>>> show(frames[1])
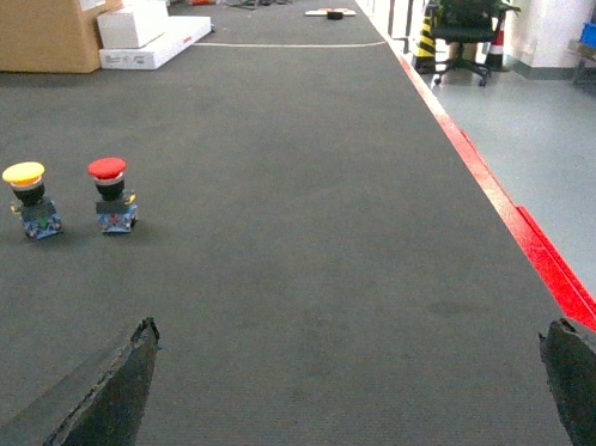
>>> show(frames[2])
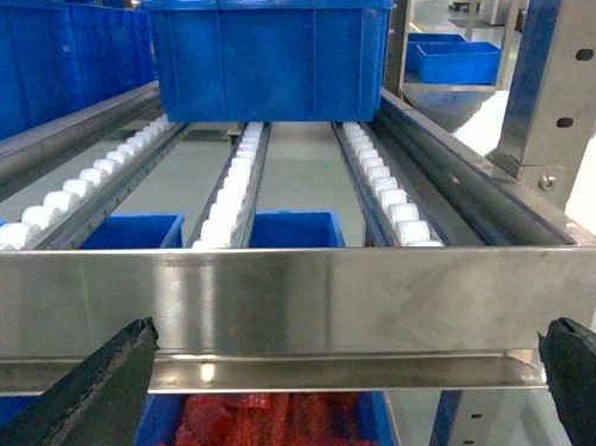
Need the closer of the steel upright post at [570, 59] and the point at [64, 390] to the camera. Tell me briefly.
The point at [64, 390].
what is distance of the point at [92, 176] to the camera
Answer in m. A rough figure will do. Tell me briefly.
The camera is 0.48 m from the point at [92, 176].
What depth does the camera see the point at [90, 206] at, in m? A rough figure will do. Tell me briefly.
It's roughly 0.45 m from the lens.
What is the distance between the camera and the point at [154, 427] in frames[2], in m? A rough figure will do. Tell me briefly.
Roughly 0.70 m from the viewpoint.
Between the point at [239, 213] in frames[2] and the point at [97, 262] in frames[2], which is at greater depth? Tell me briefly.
The farther one is the point at [239, 213] in frames[2].
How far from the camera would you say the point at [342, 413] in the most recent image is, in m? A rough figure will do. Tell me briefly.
The camera is 0.82 m from the point at [342, 413] in the most recent image.
